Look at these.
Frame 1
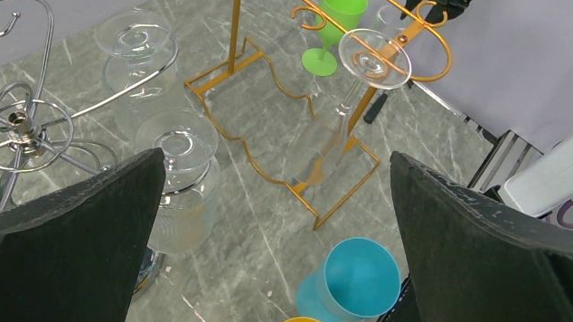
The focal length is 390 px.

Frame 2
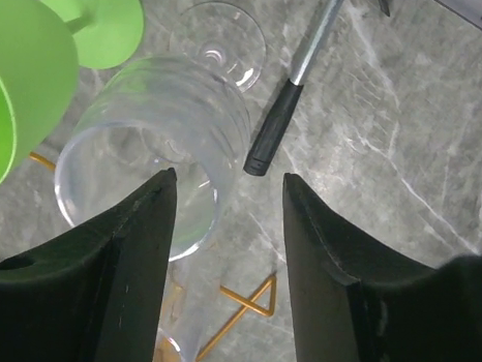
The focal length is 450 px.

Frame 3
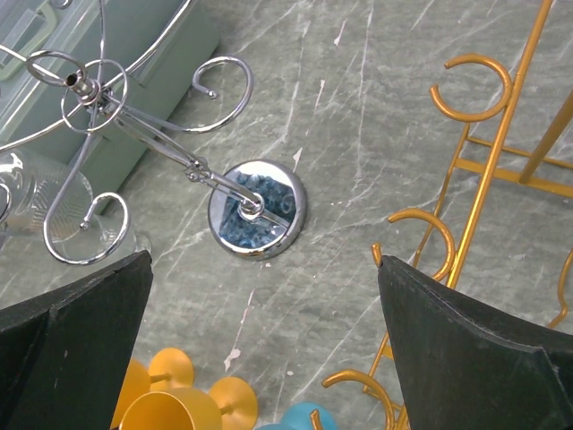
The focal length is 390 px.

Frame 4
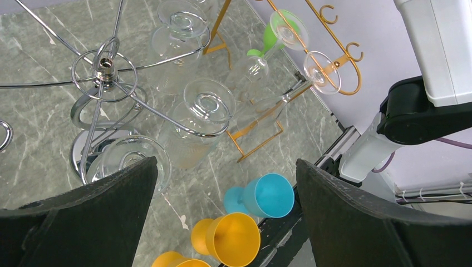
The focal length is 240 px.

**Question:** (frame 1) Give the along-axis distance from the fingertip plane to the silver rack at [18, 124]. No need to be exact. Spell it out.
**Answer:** seven centimetres

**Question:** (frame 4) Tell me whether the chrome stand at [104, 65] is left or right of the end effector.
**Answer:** left

